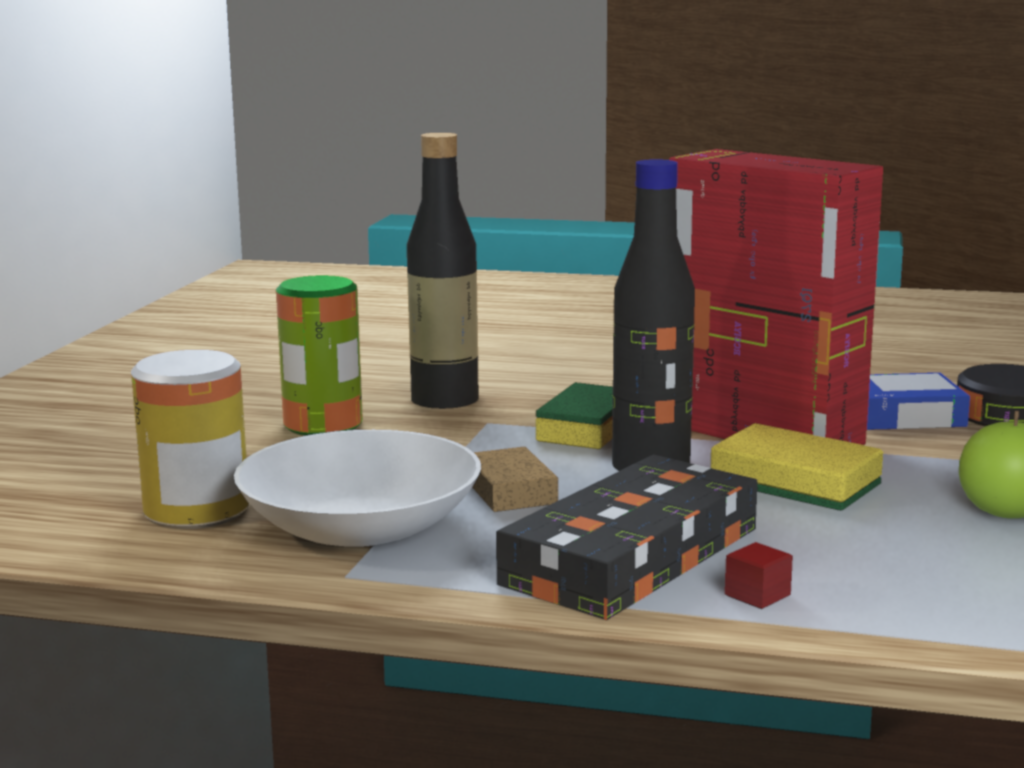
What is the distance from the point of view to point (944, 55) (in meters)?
4.974

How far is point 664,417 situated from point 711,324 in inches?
4.56

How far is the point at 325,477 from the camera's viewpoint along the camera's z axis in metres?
1.071

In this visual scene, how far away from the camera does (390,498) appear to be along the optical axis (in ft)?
3.478

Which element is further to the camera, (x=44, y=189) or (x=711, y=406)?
(x=44, y=189)

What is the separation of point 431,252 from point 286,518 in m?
0.360

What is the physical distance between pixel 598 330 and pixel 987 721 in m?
1.308

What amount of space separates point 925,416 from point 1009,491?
0.224 m

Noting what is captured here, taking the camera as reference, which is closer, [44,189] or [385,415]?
[385,415]

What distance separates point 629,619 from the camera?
34.65 inches

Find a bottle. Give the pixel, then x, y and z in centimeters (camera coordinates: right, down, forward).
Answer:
(442, 286), at (-5.9, -8.2, 124.9)

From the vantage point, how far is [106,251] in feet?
5.130

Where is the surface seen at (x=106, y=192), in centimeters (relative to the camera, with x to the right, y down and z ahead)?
(-42.5, -20.1, 155.6)

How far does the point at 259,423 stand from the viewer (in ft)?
4.087

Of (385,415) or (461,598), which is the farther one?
(385,415)

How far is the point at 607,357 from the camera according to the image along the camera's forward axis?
1.433 meters

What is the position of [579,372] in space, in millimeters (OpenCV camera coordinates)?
(63, -11, 1384)

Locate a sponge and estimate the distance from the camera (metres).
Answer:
(801, 465), 1.052 metres

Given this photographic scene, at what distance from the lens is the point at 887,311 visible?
159.9 cm
